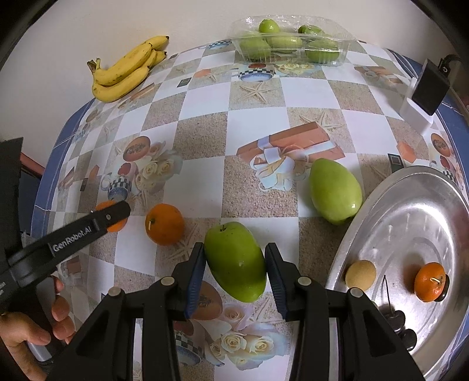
- In this image, is the green mango-shaped fruit at (x=236, y=261) narrower than 18mm?
- nope
- What's the distance between the pale round fruit at (x=360, y=275) and the metal tray at (x=381, y=205)? Tell me briefly.
- 55mm
- Give me the range from the camera to the pale round fruit at (x=360, y=275). Tell me briefly.
- About 97mm from the camera.
- If I'm looking through this camera, how far away is the metal tray at (x=381, y=205)? Tell me briefly.
- Around 103mm.
